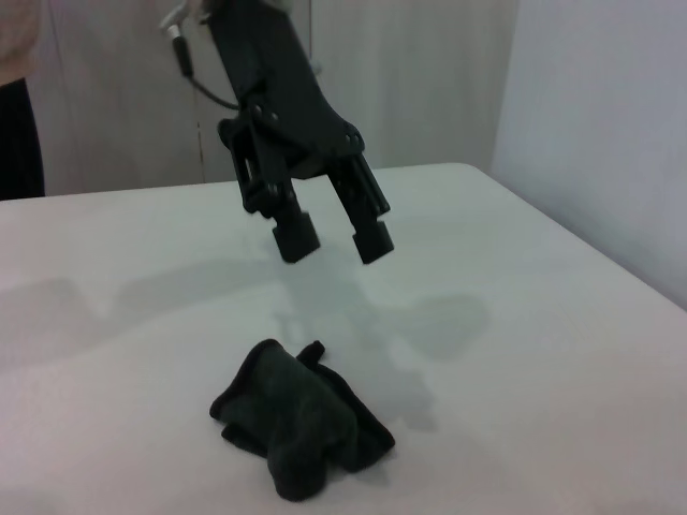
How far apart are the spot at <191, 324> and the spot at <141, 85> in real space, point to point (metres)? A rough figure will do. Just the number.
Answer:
0.98
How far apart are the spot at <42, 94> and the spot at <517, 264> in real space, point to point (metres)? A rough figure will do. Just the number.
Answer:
1.13
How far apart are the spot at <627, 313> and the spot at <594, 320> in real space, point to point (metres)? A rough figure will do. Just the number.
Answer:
0.03
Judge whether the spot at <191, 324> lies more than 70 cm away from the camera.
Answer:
No.
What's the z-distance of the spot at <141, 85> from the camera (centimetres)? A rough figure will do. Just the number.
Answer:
134
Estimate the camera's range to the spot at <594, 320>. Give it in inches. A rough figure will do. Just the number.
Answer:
21
